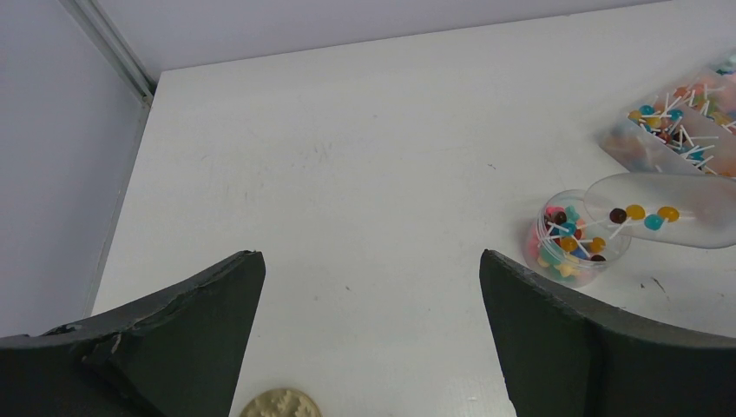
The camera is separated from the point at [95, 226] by 0.514 m.
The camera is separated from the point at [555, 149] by 0.481 m.
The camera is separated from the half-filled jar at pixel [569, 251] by 0.365 m.
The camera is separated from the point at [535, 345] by 0.097 m.
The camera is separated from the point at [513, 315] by 0.112 m.
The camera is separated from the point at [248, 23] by 0.595 m.
